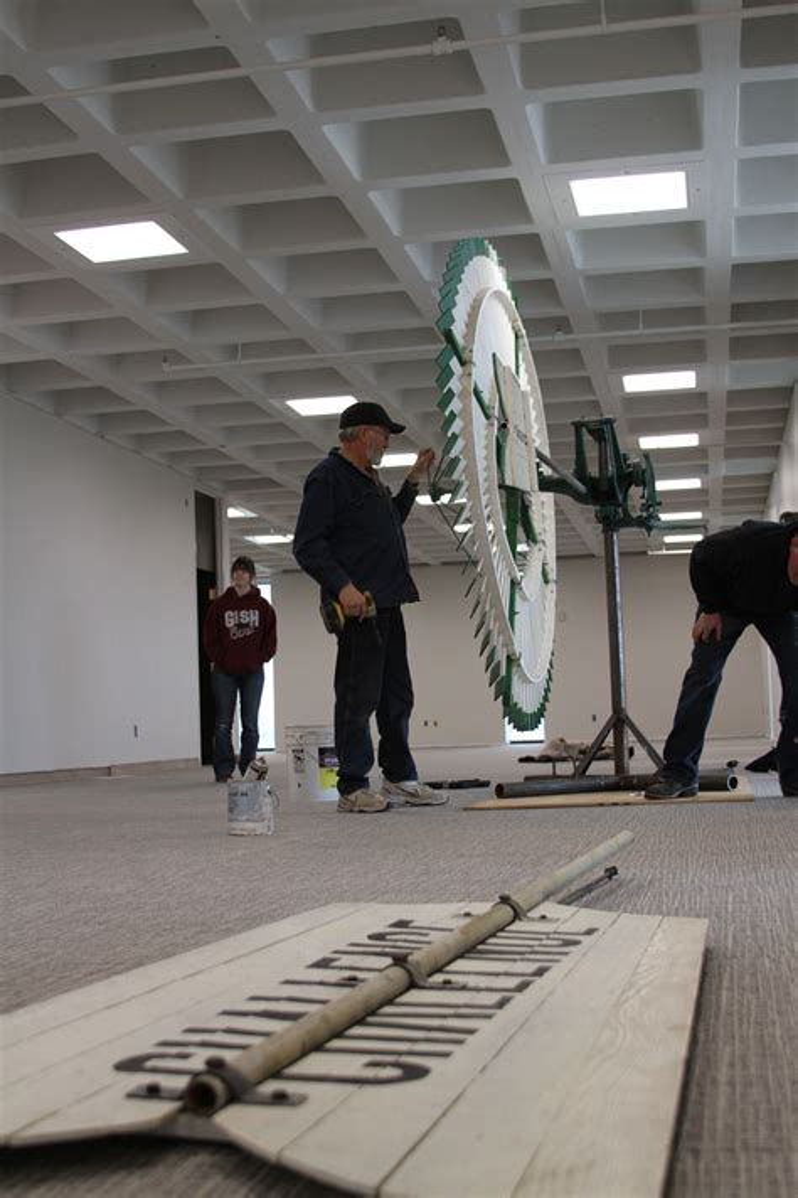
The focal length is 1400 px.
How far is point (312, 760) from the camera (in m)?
6.254
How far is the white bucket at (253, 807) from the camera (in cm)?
418.4
